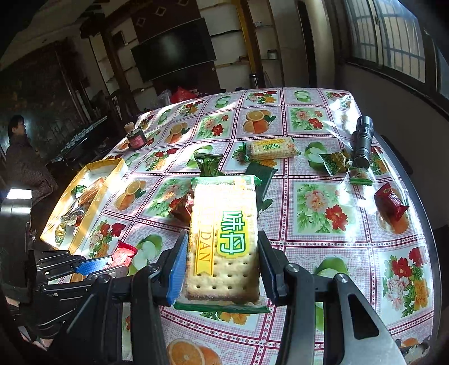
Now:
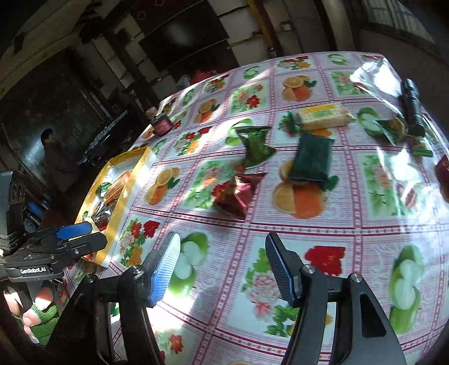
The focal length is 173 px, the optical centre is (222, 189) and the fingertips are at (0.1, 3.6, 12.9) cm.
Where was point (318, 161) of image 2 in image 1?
[256, 187]
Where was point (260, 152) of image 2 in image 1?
[211, 176]
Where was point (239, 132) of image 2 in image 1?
[197, 158]
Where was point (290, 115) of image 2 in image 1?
[244, 146]
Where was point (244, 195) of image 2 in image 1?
[191, 208]
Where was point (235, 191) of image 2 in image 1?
[186, 204]
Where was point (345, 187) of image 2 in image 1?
[277, 208]
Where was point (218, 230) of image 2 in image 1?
[171, 234]
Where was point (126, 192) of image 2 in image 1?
[100, 197]
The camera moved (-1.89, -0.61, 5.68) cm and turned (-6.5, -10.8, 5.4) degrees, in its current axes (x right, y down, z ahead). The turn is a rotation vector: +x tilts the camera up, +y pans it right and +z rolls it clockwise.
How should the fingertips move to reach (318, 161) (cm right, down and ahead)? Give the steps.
In image 1: (256, 187)
Lens distortion: too large to triangulate
Estimated depth ~ 18.5 cm
Right of the camera ~ 11.6 cm
Down from the camera ~ -3.5 cm
Offset = (right, down, depth) - fingertips = (11.6, -3.5, 18.5) - (0.1, 3.6, 12.9) = (11.5, -7.1, 5.6) cm
If I closed now, would that point be between the fingertips? no
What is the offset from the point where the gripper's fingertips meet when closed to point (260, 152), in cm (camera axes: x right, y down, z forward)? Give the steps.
In image 1: (211, 176)
Lens distortion: too large to triangulate
Estimated depth ~ 22.3 cm
Right of the camera ~ 5.1 cm
Down from the camera ~ -5.0 cm
Offset = (right, down, depth) - fingertips = (5.1, -5.0, 22.3) - (0.1, 3.6, 12.9) = (5.0, -8.6, 9.4) cm
If I closed now, would that point be between the fingertips? no
